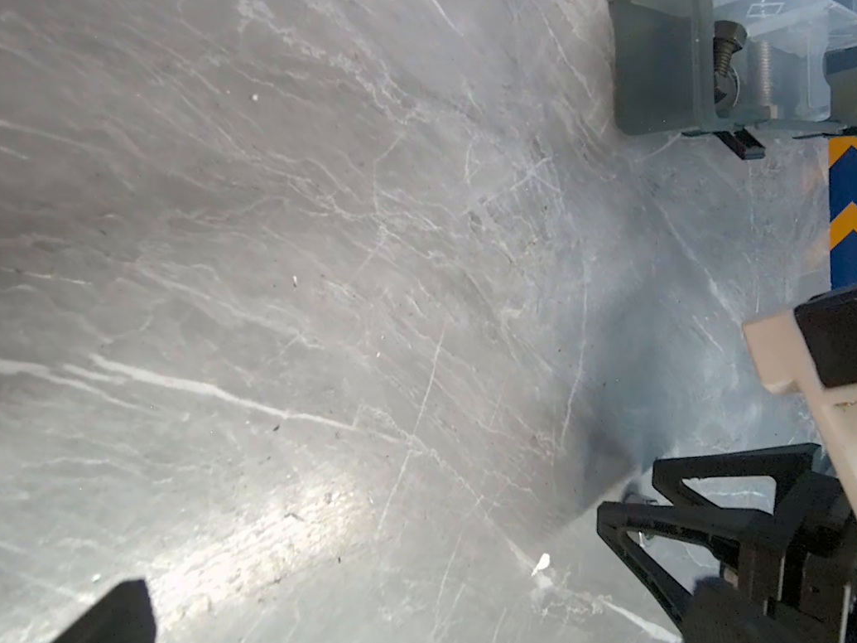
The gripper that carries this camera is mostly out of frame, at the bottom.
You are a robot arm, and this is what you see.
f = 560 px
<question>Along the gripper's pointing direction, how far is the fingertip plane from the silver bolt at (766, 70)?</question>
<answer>Approx. 322 millimetres.</answer>
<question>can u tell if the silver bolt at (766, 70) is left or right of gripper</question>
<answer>The silver bolt at (766, 70)? right.</answer>
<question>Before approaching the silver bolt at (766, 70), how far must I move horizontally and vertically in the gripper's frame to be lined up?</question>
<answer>Shift 223 millimetres to the right and 48 millimetres up.</answer>
